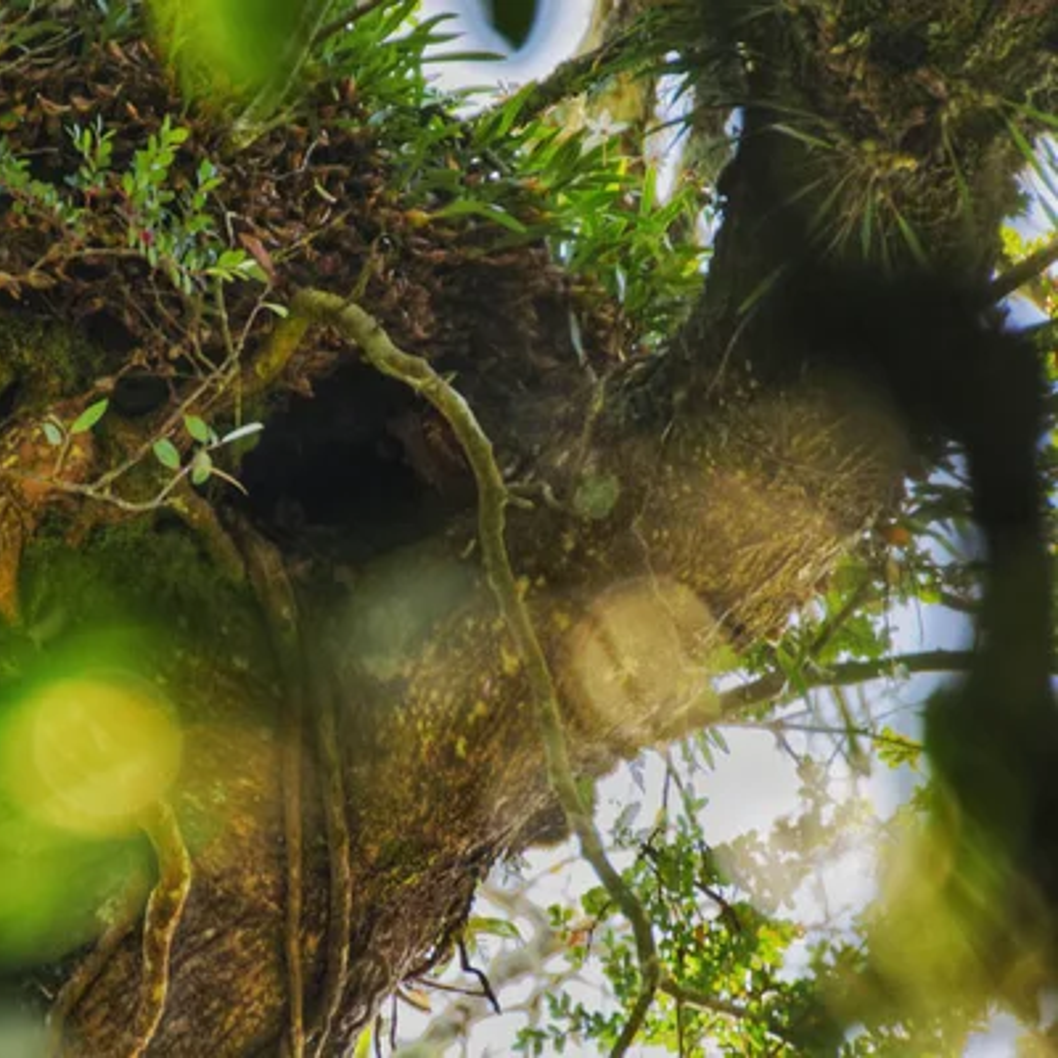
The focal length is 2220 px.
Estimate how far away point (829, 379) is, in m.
2.588
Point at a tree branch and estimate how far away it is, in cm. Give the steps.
Position in the image: (839, 678)
Edge pixels: (720, 699), (972, 654)
Span in pixels = sqrt((972 - 720)^2 + (699 - 654)^2) = 256 px
Actual span: about 37.6 cm
Depth = focal length * actual span / span in pixels = 2220 * 37.6 / 256 = 326.1 cm
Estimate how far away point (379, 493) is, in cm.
301.5
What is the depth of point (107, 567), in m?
2.752
